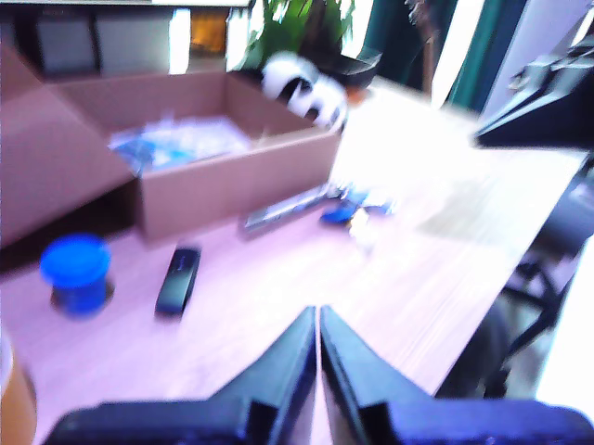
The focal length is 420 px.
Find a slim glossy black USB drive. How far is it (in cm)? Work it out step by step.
Position in the image: (178, 280)
Edge pixels: (165, 277), (192, 287)
Size in the image = sqrt((192 - 165)^2 + (287 - 277)^2) = 29 px
True size ≈ 2.0 cm
Distance from the camera = focal length * true size / size in the image = 420 * 2.0 / 29 = 29.0 cm
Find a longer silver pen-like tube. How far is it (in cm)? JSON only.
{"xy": [288, 207], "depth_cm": 37.5}
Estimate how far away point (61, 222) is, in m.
0.328
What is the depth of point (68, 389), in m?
0.221
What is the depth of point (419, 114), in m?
0.693
